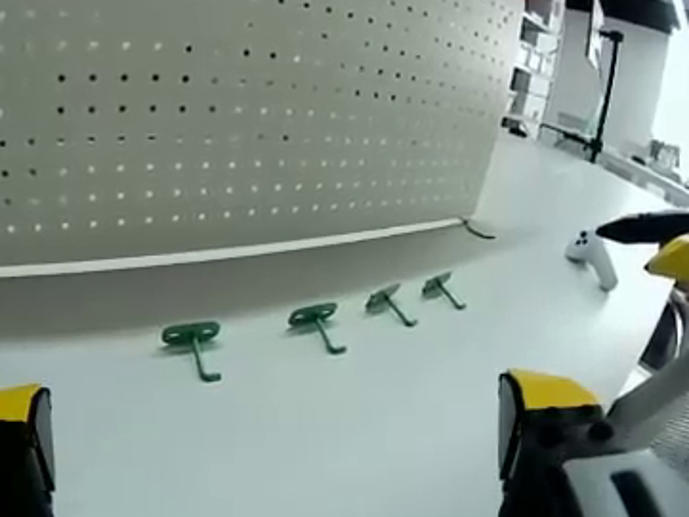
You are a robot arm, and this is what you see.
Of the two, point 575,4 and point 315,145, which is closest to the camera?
point 315,145
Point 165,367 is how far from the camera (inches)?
~10.4 inches
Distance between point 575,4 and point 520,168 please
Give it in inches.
~190.6 inches
